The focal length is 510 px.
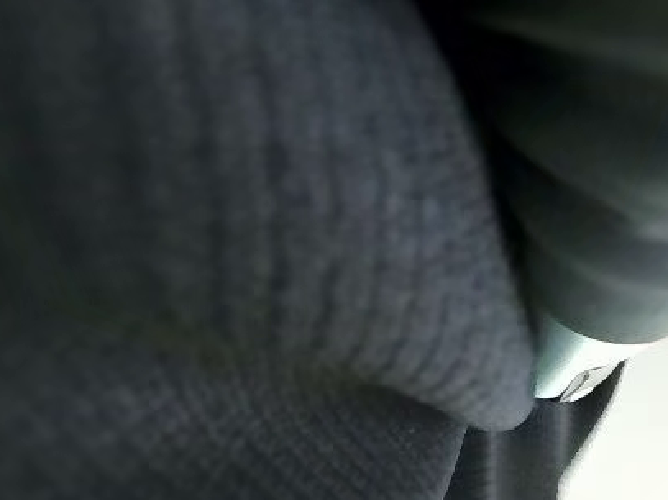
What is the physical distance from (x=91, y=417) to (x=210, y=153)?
0.029m

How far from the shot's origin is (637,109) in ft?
0.176

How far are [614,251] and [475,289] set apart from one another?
1.8 cm

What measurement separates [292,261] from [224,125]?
1.6 centimetres

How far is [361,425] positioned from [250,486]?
0.059ft

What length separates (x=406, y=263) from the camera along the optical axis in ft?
0.206

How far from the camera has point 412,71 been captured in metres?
0.065

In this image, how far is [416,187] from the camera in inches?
2.45

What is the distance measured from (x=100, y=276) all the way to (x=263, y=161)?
1.9 centimetres

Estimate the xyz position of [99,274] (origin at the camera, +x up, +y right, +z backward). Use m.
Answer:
(-0.003, -0.023, -0.052)

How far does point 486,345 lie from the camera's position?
0.231 ft

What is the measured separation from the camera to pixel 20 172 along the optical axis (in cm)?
4.8

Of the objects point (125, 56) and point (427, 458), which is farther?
point (427, 458)

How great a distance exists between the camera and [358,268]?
0.061 m

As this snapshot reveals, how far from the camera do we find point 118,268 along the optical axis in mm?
51

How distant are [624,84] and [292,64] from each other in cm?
3.4

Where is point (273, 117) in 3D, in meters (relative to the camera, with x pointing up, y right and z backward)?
(0.013, -0.006, -0.053)

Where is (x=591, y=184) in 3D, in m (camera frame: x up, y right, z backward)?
(0.008, 0.031, -0.061)

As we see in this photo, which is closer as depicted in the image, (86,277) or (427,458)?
(86,277)

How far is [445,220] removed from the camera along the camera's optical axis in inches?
2.54
